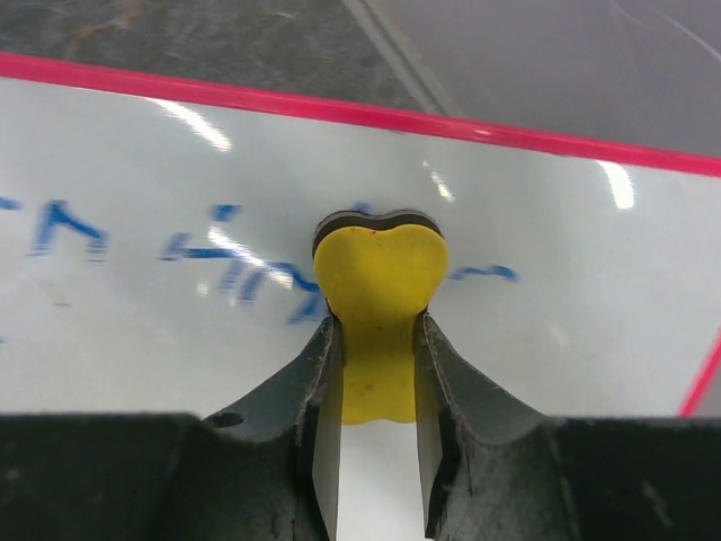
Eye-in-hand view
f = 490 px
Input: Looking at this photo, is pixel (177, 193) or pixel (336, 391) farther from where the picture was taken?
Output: Pixel (177, 193), it's more distant.
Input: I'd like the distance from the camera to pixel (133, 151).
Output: The camera is 16.1 centimetres from pixel (133, 151).
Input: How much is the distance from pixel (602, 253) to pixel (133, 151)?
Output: Best guess: 16.5 centimetres.
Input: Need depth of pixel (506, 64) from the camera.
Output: Close to 33.8 centimetres.
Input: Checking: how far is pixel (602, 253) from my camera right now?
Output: It's 17.3 centimetres away.
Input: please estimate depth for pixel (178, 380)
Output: Close to 19.2 centimetres.
